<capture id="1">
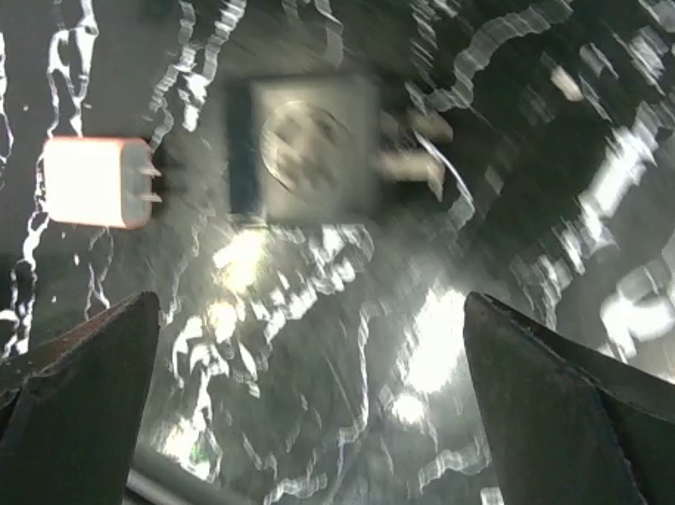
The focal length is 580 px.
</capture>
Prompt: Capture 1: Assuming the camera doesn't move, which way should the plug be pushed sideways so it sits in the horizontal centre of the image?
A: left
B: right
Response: B

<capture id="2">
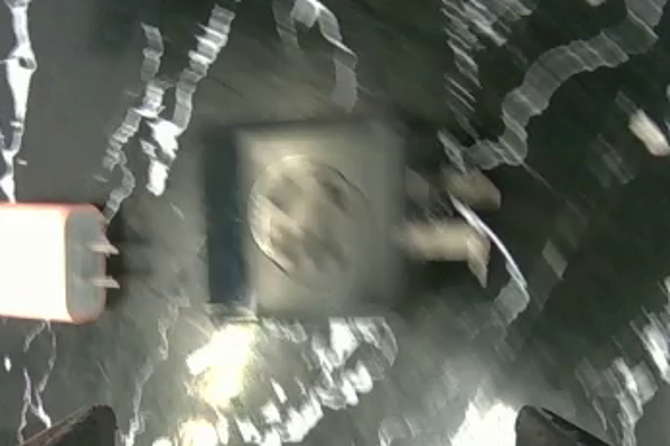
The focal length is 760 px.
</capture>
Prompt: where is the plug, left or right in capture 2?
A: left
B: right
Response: A

